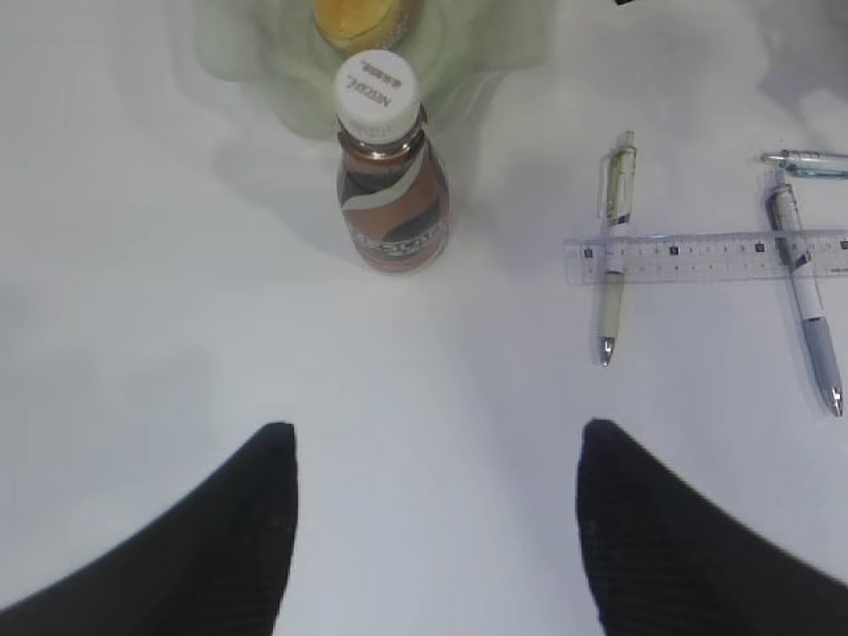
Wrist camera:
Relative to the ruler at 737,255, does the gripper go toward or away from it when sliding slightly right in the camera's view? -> toward
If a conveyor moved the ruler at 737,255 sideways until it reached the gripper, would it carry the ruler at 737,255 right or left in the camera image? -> left
